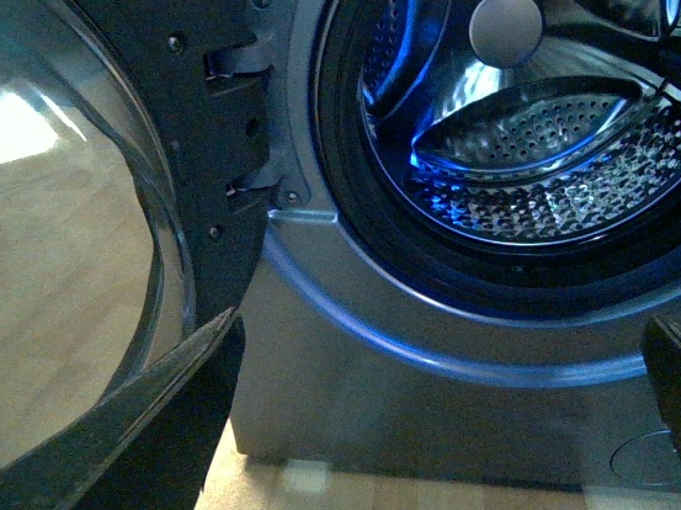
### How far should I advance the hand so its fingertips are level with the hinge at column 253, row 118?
244 mm

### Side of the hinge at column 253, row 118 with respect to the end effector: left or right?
left

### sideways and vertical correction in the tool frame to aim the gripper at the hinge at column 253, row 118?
left by 104 mm, down by 29 mm

